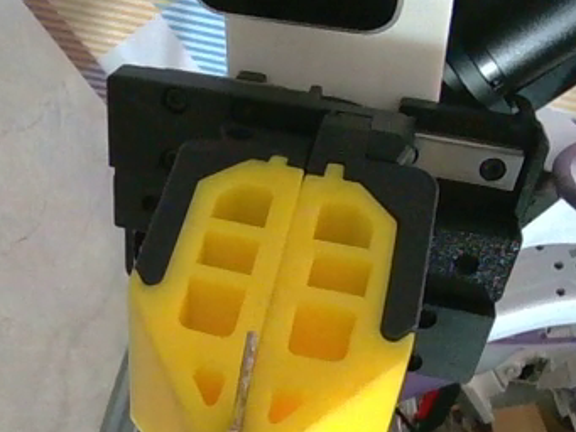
**I need to know: is pixel 14,277 over 300 mm from the camera? Return a boolean.**
true

**From the camera, how far is pixel 467,329 (millimetres)? Reply in plain English.**
The range from the camera to pixel 467,329 is 167 mm.

**Of pixel 532,66 and pixel 125,405, which sits deeper in the scene? Reply in plain English.**
Between pixel 532,66 and pixel 125,405, the greater distance from the camera belongs to pixel 125,405.

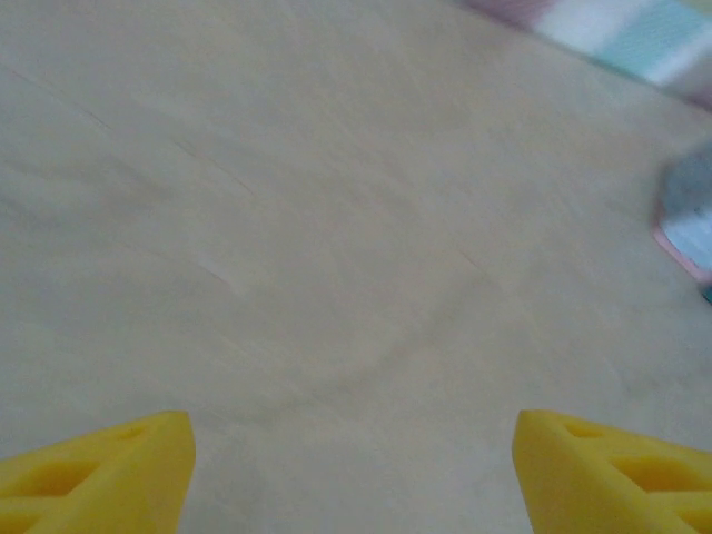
**I need to know: is pixel 205,263 over 300 mm from the camera? Return a boolean.**
false

**From the camera, how far is pixel 429,90 (millimetres)? Reply in plain English.**
The range from the camera to pixel 429,90 is 338 mm.

**Of pixel 363,488 and pixel 544,127, which sits deeper in the scene? Reply in plain English.**
Between pixel 363,488 and pixel 544,127, the greater distance from the camera belongs to pixel 544,127.

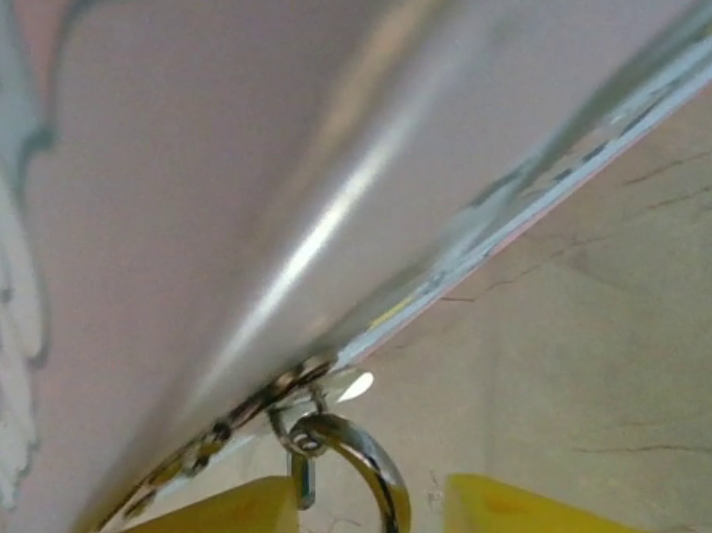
**I need to know: is pixel 532,428 over 50 mm from the camera? Return a boolean.**
true

**From the camera, how far is pixel 614,237 (millimetres)? Reply in plain English.**
The range from the camera to pixel 614,237 is 91 mm.

**Of pixel 362,525 and pixel 598,497, which sits deeper in the scene? Reply in plain English.**
Between pixel 362,525 and pixel 598,497, the greater distance from the camera belongs to pixel 362,525.

